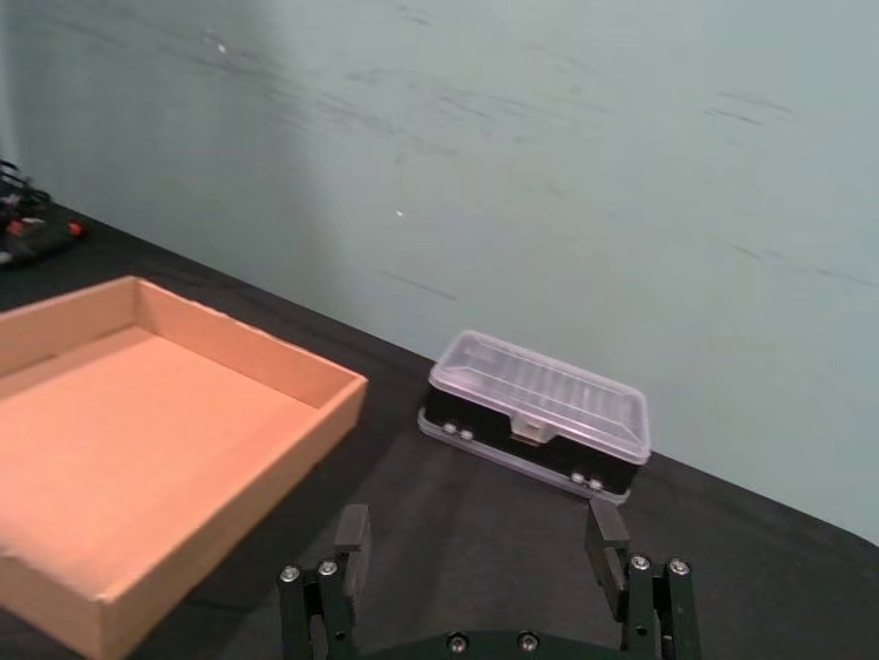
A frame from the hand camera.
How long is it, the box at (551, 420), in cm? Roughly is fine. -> 15 cm
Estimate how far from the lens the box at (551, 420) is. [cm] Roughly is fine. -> 36 cm
